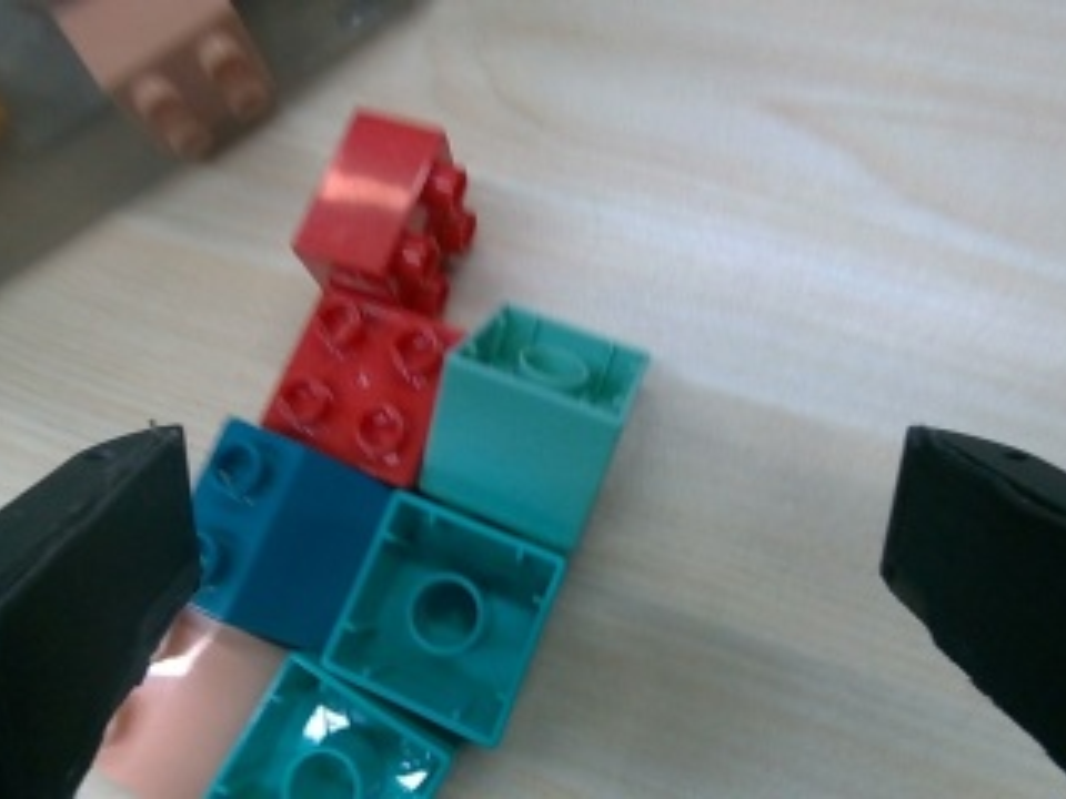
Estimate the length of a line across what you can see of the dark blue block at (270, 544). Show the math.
Physical span ≈ 3.1 cm
Edge pixels: (234, 623), (314, 451)
Apparent span = √((314 − 234)² + (623 − 451)²) = 190 px
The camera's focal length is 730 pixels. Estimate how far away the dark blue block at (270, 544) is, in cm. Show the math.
Distance = focal length × physical span / apparent span = 730 × 3.1 / 190 = 11.9 cm
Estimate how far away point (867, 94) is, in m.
0.16
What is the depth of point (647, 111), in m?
0.17
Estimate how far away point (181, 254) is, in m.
0.17
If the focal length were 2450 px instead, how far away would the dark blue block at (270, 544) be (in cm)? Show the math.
Distance = focal length × physical span / apparent span = 2450 × 3.1 / 190 = 40.0 cm
